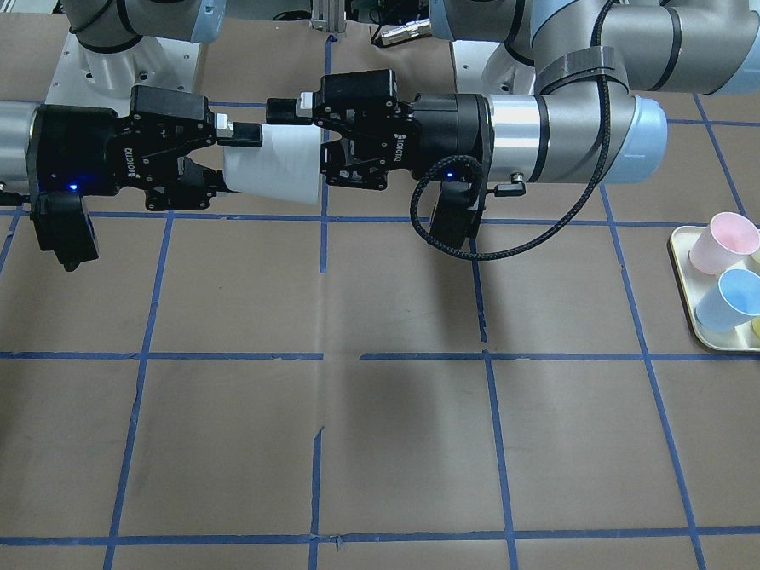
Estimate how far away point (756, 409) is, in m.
0.85
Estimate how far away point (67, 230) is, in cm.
46.4
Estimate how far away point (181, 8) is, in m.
0.89
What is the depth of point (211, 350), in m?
0.85
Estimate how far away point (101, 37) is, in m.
0.97
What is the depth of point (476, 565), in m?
0.73
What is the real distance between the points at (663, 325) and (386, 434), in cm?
45.7
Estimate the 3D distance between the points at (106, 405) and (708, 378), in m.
0.85
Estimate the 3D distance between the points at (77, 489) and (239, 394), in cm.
22.8
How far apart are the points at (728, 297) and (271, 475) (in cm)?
71.4
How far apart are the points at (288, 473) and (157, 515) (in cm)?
16.7
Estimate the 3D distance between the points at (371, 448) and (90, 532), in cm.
35.9
